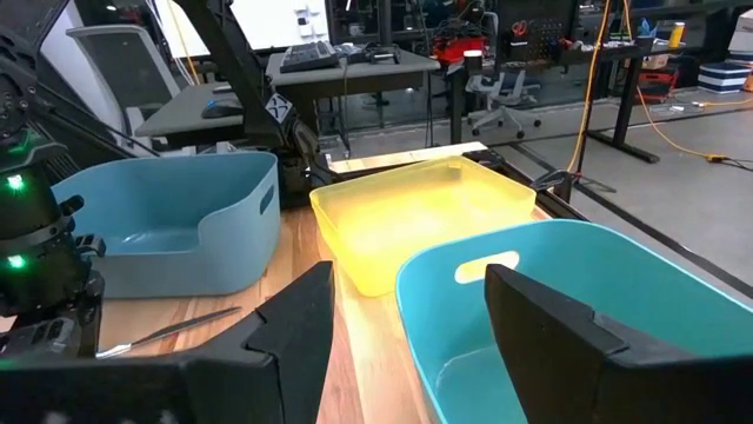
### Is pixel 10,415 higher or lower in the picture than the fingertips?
lower

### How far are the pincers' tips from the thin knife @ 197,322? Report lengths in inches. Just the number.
15.4

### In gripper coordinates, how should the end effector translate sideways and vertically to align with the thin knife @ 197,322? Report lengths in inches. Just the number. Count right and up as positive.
(-8.6, -8.1)

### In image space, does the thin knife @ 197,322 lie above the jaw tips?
no

